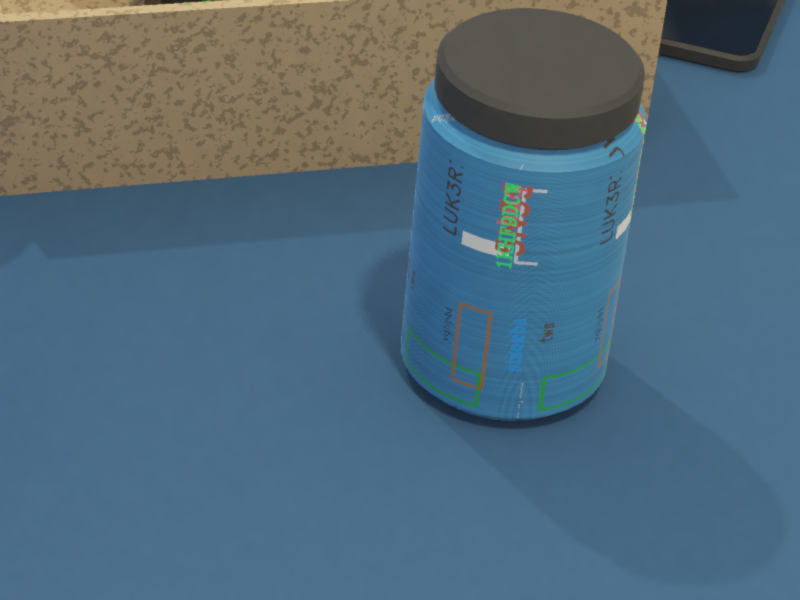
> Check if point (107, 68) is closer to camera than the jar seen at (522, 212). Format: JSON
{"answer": false}
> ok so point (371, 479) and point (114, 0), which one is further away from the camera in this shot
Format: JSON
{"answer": "point (114, 0)"}
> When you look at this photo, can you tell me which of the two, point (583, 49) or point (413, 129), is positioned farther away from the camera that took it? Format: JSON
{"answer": "point (413, 129)"}
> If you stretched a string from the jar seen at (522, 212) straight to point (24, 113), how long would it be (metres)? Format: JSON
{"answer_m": 0.220}
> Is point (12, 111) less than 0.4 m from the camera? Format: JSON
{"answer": false}
